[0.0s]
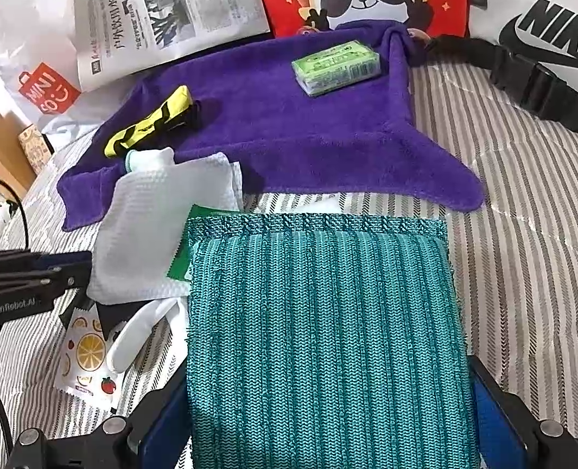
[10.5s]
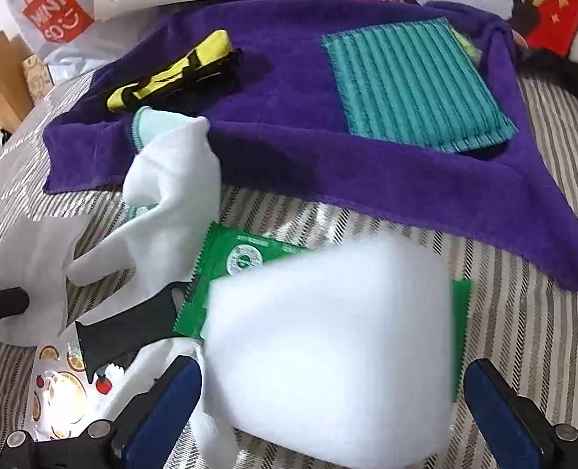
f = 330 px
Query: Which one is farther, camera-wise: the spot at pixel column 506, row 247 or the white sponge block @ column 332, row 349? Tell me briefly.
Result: The spot at pixel column 506, row 247, by depth.
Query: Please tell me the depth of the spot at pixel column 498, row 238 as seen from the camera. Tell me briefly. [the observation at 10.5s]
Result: Approximately 14 centimetres.
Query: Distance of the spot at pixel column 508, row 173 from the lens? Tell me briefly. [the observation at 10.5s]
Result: Depth: 12 centimetres.
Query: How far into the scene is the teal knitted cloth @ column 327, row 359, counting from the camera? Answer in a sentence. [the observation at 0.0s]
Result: Its depth is about 9 centimetres.
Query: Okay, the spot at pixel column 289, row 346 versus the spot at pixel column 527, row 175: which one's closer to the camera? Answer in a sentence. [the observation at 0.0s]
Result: The spot at pixel column 289, row 346 is closest.
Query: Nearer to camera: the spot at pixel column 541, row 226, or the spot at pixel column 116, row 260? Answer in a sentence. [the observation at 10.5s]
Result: It's the spot at pixel column 541, row 226.
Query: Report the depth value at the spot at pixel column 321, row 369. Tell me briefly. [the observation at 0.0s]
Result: 9 centimetres.
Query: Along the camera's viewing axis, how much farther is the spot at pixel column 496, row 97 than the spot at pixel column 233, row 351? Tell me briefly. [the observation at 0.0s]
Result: Something like 16 centimetres.
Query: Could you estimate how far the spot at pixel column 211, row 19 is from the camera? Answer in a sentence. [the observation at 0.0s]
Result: I'd estimate 35 centimetres.
